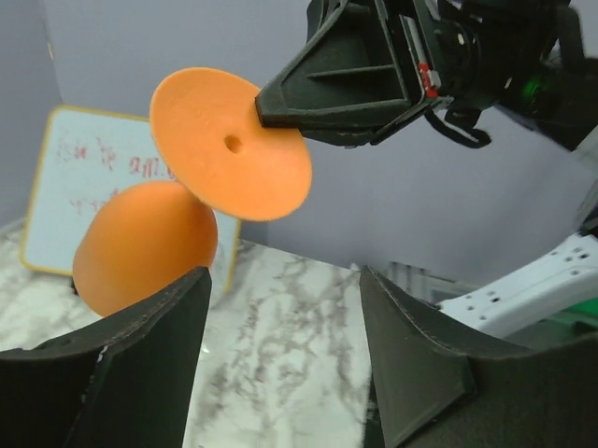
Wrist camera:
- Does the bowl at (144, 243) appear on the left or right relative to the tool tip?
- Looks like left.
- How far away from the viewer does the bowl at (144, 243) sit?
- Close to 19.7 cm.
